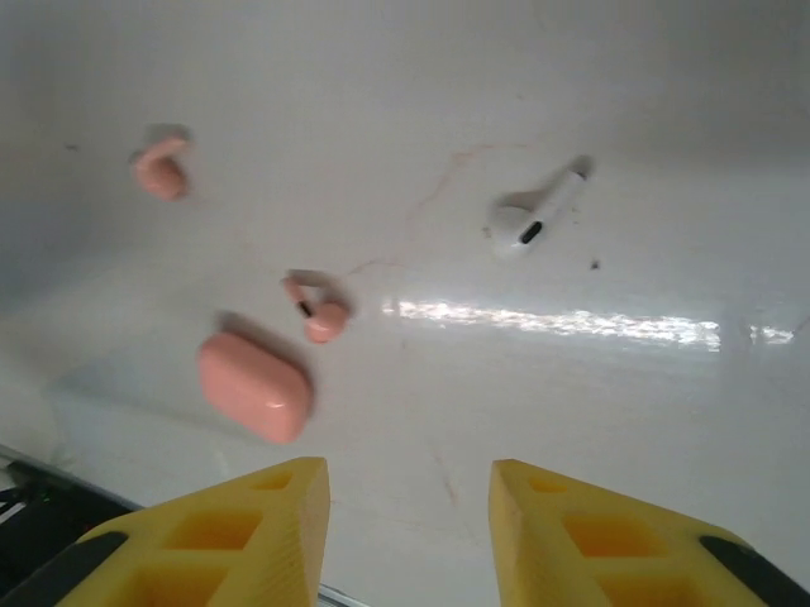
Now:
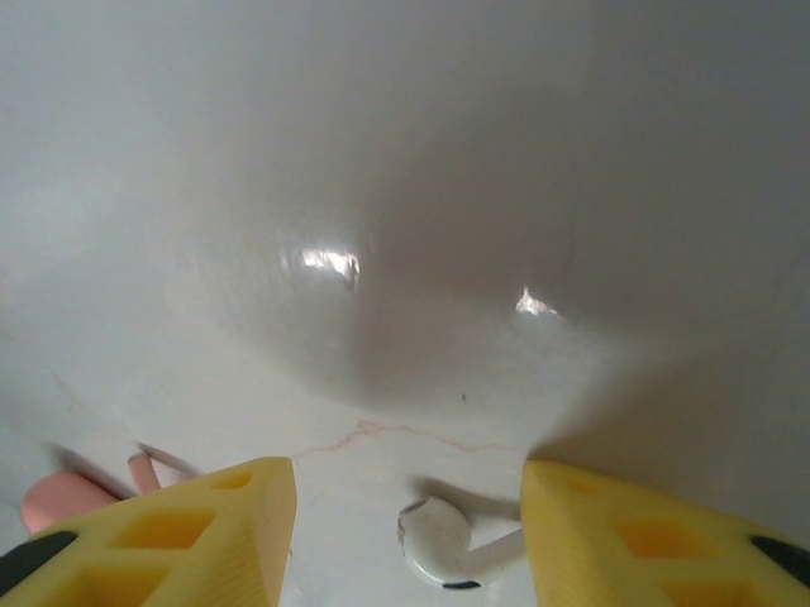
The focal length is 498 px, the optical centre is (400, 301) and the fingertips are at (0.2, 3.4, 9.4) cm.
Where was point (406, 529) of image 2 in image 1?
[491, 227]
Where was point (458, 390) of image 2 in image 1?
[515, 91]
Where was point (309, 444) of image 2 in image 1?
[417, 199]
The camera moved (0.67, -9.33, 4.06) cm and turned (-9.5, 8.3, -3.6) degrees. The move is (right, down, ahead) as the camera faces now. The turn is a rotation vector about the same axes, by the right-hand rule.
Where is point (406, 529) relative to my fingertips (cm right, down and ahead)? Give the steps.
In image 1: (491, 227)
Lens distortion: small
Corrected for the turn = (491, 227) rotated by (9.5, -8.3, 3.6) degrees = (427, 145)
Shift in y = 145 - 529 = -384 px
Pixels from centre = 145 - 301 = -156 px
Depth = (focal length * move down - pixels from centre * move ahead) / shift = (498 * (-9.33) - (-156) * 4.06) / (-384) = (-4646.34 - (-633.36)) / (-384) = -4012.98 / (-384) = 10.5 cm
Right of the camera = (x - centre x) * depth / focal length = (406 - 400) * 10.5 / 498 = 0.1 cm
Down from the camera = (y - centre y) * depth / focal length = (529 - 301) * 10.5 / 498 = 4.8 cm
From the fingertips = (right, down, depth) - fingertips = (0.1, 4.8, 10.5) - (0.2, 3.4, 9.4) = (-0.1, 1.4, 1.1) cm
Is that point where the fingertips would close? maybe
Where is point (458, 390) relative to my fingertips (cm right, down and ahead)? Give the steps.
In image 1: (515, 91)
Lens distortion: small
Corrected for the turn = (515, 91) rotated by (9.5, -8.3, 3.6) degrees = (464, -1)
Shift in y = -1 - 390 = -391 px
Pixels from centre = -1 - 301 = -302 px
Depth = (focal length * move down - pixels from centre * move ahead) / shift = (498 * (-9.33) - (-302) * 4.06) / (-391) = (-4646.34 - (-1226.12)) / (-391) = -3420.22 / (-391) = 8.7 cm
Right of the camera = (x - centre x) * depth / focal length = (458 - 400) * 8.7 / 498 = 1.0 cm
Down from the camera = (y - centre y) * depth / focal length = (390 - 301) * 8.7 / 498 = 1.6 cm
From the fingertips = (right, down, depth) - fingertips = (1.0, 1.6, 8.7) - (0.2, 3.4, 9.4) = (0.8, -1.8, -0.7) cm
Is that point where the fingertips would close? no
